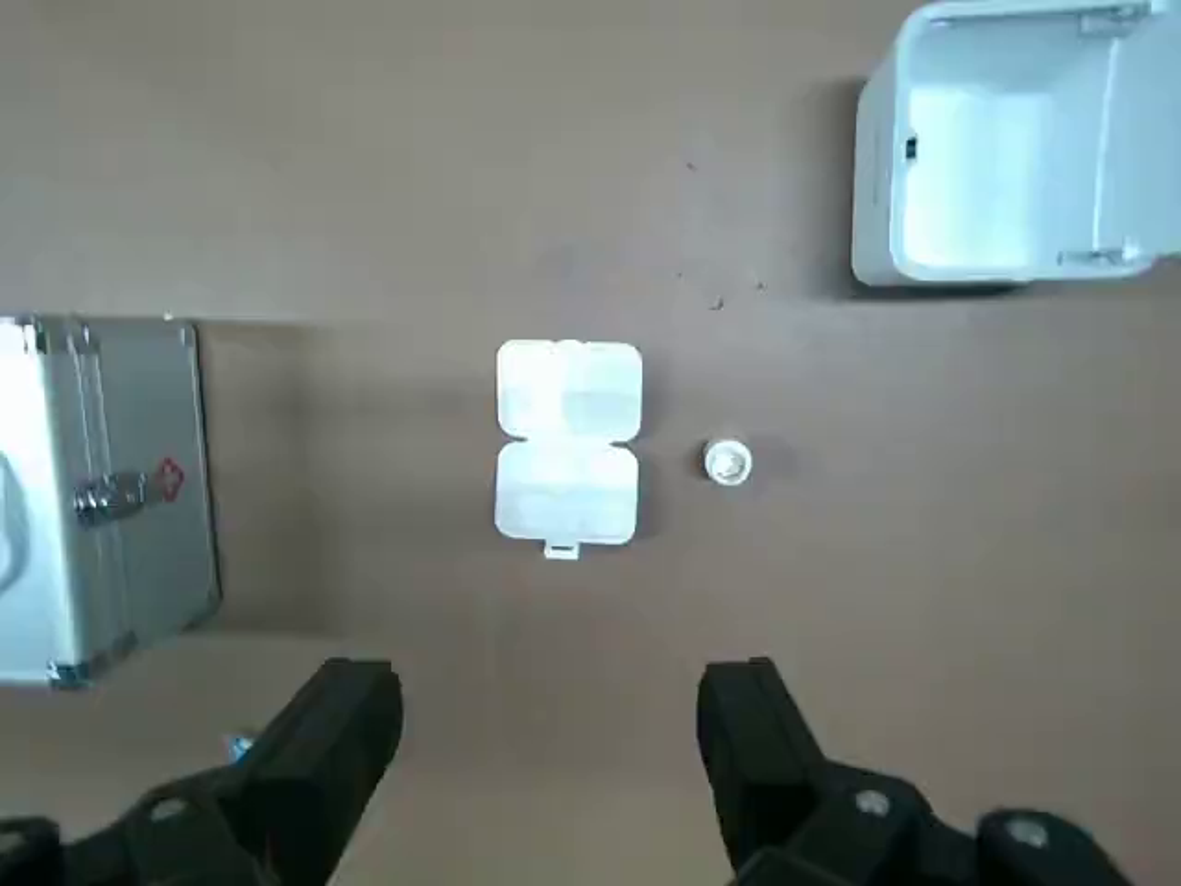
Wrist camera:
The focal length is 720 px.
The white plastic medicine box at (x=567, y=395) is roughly 9.7 cm across.
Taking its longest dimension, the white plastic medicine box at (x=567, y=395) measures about 16.4 cm.
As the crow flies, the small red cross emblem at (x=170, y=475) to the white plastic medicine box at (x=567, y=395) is 31.5 cm.
